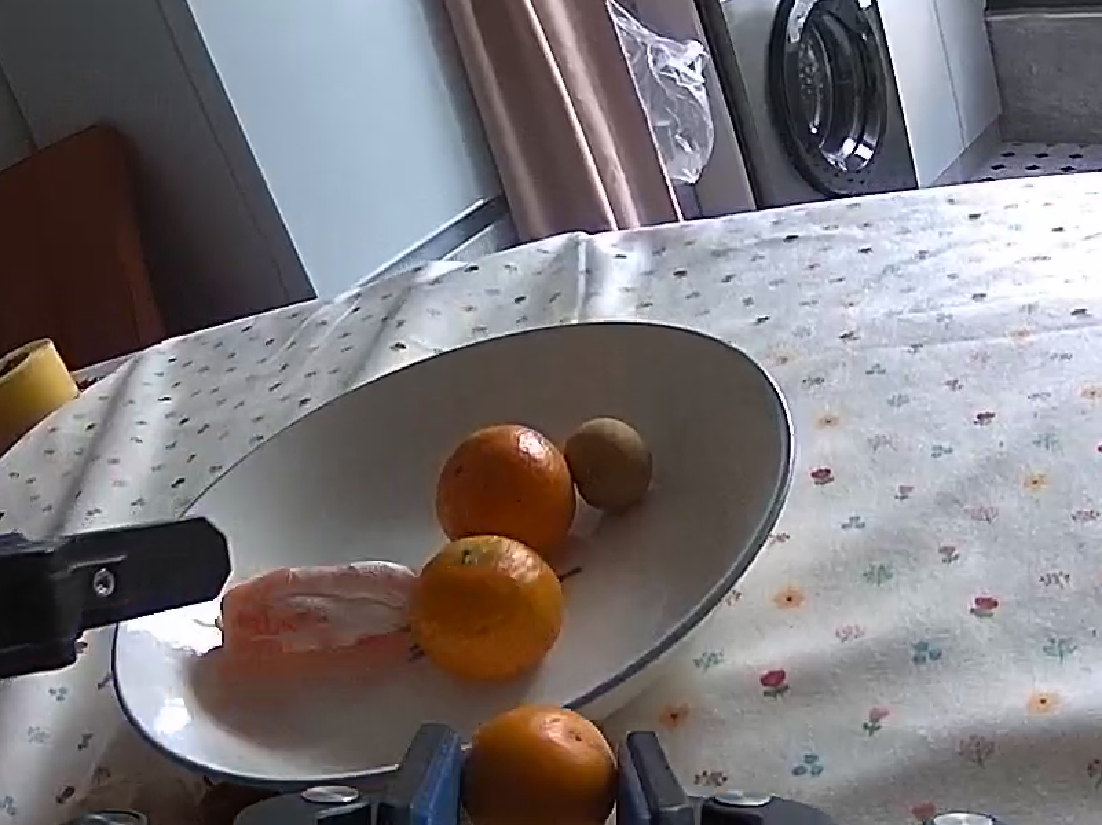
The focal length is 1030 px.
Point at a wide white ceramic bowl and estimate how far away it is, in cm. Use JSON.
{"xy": [736, 384], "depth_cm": 29.7}
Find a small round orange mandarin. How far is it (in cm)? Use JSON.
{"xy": [539, 783], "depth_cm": 12.6}
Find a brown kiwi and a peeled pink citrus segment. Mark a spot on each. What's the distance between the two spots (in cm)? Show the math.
Brown kiwi: at (608, 462), depth ~ 30.3 cm
Peeled pink citrus segment: at (315, 611), depth ~ 28.6 cm
Difference across the image ~ 9.4 cm
Depth difference = 30.3 - 28.6 = 1.7 cm
Straight-line distance = sqrt(difference across the image**2 + depth difference**2) = sqrt(9.4**2 + 1.7**2) = 9.6 cm
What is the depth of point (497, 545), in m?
0.264
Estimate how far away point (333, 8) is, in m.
1.072
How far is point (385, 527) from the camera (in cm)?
35.0
